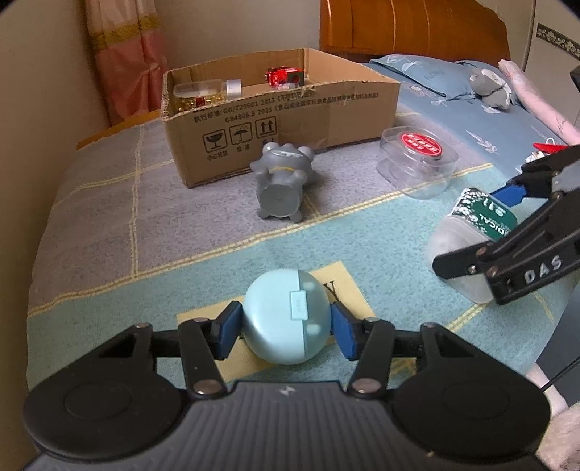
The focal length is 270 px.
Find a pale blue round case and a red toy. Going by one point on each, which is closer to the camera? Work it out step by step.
Pale blue round case: at (286, 316), depth: about 13.5 cm
Red toy: at (284, 76), depth: about 37.1 cm
Compare the depths: 13.5 < 37.1
Closer: pale blue round case
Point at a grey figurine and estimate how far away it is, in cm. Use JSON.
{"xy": [281, 181], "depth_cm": 19.1}
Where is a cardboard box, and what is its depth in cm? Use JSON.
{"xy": [290, 119], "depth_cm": 23.5}
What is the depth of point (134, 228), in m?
0.214
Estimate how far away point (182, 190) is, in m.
0.246
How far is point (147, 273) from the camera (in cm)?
18.5
